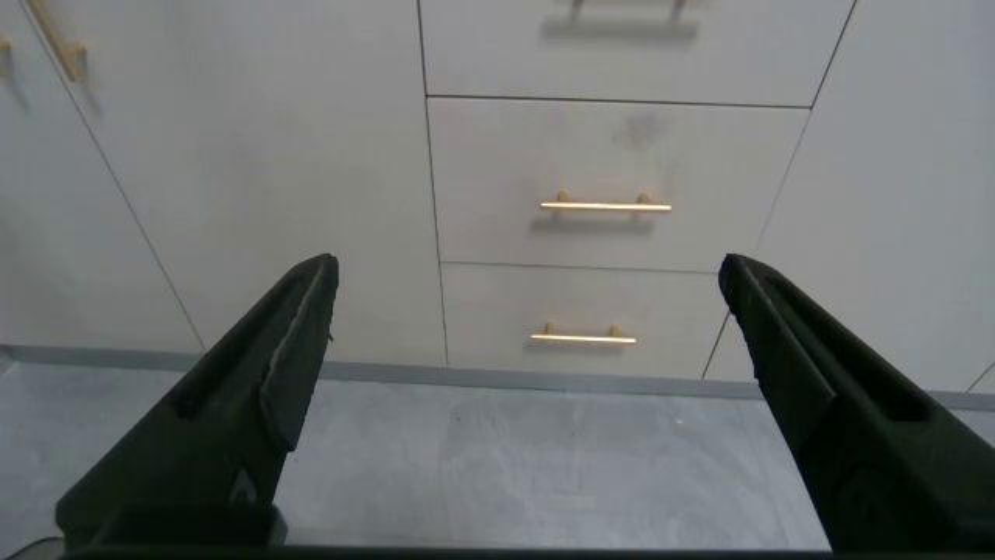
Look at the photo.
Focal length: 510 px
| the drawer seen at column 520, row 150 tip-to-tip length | 0.391 metres |
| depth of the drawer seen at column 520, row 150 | 0.564 metres |
